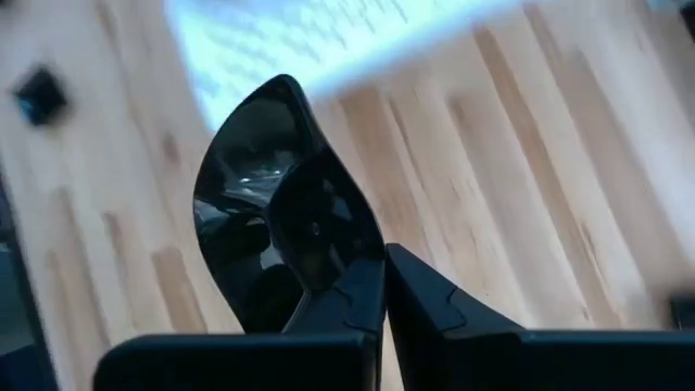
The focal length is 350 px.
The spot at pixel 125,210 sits 398 mm from the camera.
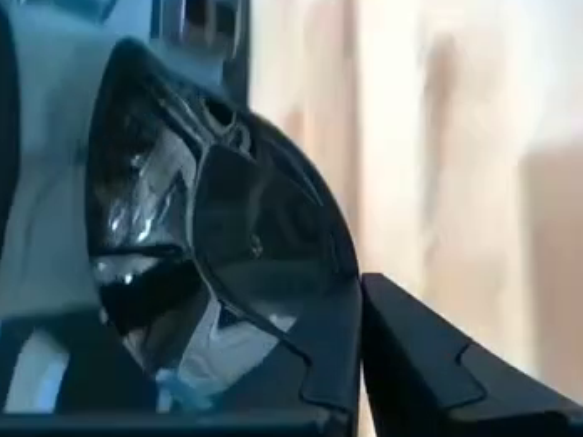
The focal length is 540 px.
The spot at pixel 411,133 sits 274 mm from the camera.
